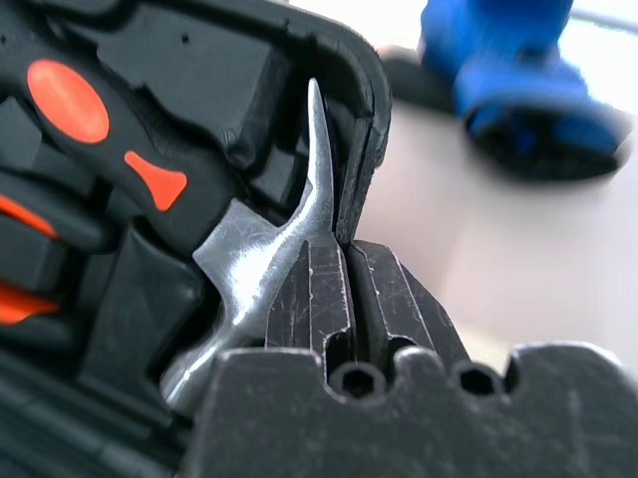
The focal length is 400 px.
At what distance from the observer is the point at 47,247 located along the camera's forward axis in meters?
0.155

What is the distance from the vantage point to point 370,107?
0.267 feet

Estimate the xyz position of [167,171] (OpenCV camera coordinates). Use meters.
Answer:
(-0.034, -0.016, 0.092)

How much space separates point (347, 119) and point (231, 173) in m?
0.030

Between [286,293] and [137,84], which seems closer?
[286,293]

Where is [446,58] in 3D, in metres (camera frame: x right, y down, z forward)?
(0.103, -0.140, 0.303)

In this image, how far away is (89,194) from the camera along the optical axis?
157 mm

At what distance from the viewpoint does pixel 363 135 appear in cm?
8.4

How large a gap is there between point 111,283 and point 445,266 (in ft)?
0.575

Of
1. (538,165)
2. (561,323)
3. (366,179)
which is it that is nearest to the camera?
(366,179)

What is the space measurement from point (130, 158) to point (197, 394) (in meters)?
0.057

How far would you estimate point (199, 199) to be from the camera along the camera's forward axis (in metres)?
0.092

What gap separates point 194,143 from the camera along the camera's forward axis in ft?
0.309

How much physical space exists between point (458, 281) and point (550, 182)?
96mm

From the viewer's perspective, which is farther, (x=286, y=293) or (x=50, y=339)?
(x=50, y=339)

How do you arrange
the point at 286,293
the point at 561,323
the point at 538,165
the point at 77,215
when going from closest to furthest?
the point at 286,293
the point at 77,215
the point at 561,323
the point at 538,165

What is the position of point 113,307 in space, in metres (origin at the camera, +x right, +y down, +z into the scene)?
(-0.054, 0.019, 0.106)

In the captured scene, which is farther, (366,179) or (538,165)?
(538,165)

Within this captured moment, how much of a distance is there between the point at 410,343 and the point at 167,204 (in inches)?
2.55

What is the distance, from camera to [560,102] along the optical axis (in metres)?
0.235

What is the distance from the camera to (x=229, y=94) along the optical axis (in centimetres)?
9.1

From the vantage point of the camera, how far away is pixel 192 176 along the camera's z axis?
3.60 inches

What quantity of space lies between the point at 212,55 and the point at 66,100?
60mm
